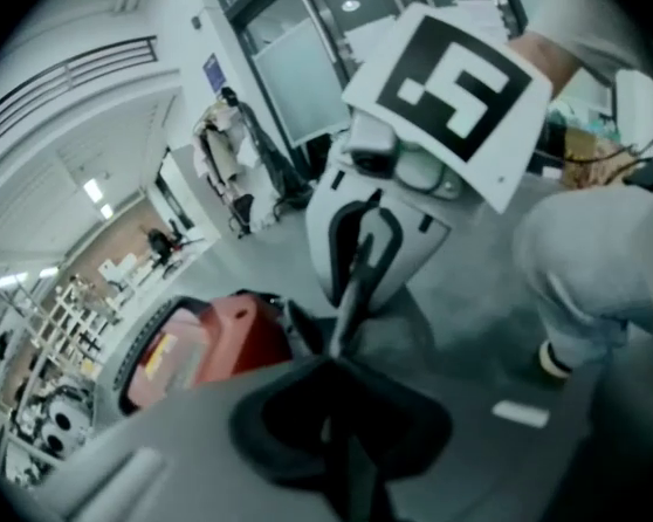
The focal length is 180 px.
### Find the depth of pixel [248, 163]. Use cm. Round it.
159 cm

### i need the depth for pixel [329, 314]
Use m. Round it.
0.65 m

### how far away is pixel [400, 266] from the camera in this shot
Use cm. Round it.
13 cm

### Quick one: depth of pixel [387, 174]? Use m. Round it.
0.11 m

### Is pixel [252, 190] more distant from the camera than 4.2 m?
No

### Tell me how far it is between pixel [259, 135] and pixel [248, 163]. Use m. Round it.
0.31 m

